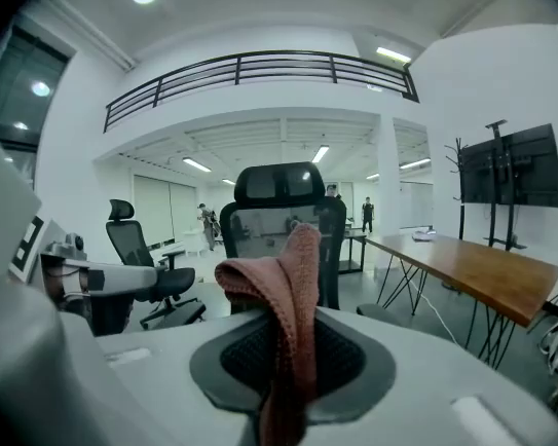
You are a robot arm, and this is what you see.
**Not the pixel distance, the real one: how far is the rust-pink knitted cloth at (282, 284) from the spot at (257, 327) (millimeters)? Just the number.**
30

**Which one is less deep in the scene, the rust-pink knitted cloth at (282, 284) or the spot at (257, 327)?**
spot at (257, 327)

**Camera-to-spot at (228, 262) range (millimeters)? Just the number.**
98

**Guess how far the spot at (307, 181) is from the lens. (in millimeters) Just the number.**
583

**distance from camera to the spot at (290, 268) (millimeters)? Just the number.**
97

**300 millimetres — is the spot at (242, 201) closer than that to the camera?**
No.

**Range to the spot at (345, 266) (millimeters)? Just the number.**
2150

